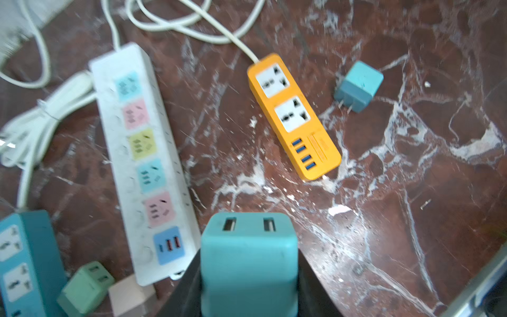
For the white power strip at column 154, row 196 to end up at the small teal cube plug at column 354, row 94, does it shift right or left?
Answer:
right
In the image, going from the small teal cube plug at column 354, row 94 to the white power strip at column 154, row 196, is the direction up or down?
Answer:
down
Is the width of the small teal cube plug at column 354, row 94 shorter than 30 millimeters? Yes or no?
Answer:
No
